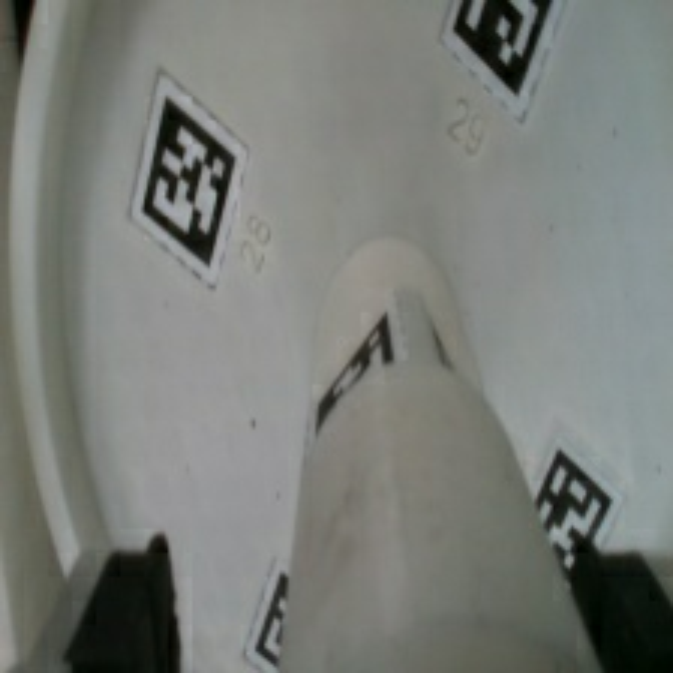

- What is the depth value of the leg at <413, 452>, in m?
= 0.065
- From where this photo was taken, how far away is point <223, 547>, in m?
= 0.152
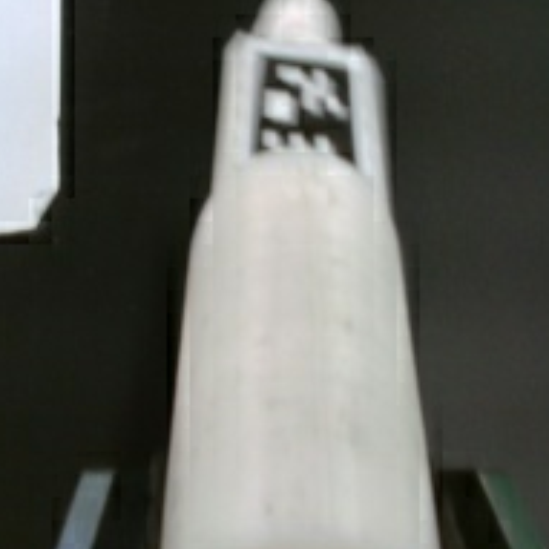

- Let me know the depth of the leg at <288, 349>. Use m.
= 0.066
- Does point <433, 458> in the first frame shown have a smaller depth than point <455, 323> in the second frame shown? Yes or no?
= Yes.
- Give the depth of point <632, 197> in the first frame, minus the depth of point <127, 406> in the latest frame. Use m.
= 0.024
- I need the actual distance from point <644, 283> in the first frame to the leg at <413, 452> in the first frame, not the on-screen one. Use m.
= 0.102
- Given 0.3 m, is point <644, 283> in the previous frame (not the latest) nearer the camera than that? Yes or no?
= Yes.
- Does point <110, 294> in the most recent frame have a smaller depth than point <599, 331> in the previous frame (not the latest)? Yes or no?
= Yes.
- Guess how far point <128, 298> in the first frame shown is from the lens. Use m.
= 0.138
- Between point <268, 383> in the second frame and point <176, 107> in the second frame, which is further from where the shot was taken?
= point <176, 107> in the second frame
